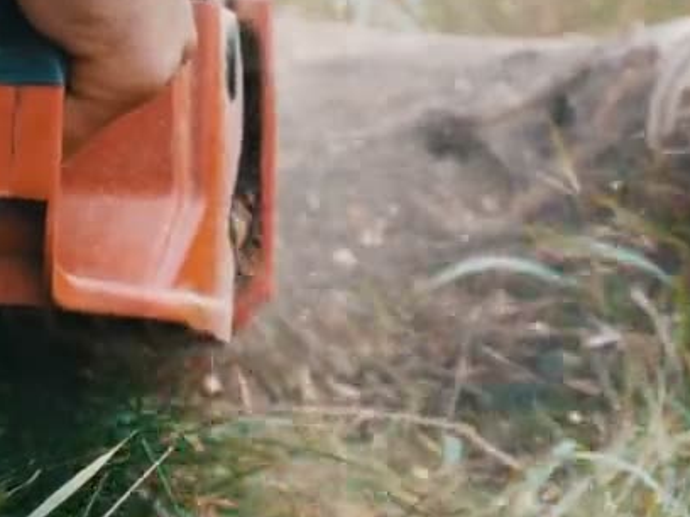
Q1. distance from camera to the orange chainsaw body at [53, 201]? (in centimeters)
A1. 100.2 cm

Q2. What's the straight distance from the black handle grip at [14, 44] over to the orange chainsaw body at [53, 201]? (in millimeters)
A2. 61 mm

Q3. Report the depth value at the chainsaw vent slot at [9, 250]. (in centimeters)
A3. 102.2 cm

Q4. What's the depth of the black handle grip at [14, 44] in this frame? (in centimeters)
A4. 100.8 cm

